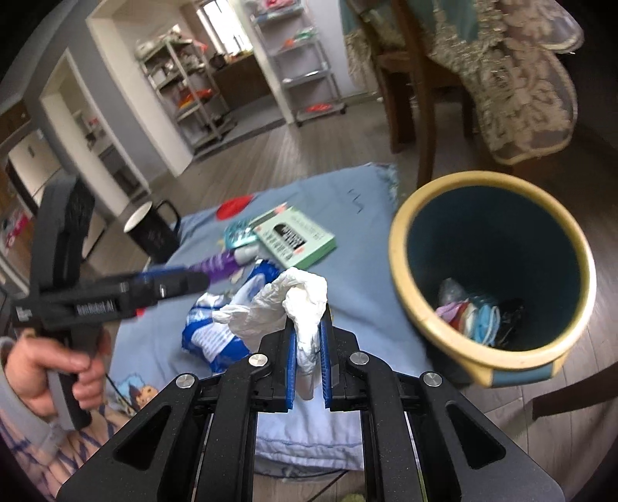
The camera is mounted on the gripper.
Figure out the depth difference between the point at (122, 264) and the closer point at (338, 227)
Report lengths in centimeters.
88.7 cm

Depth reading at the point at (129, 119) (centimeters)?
136.6 cm

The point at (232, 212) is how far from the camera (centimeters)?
45.0 cm

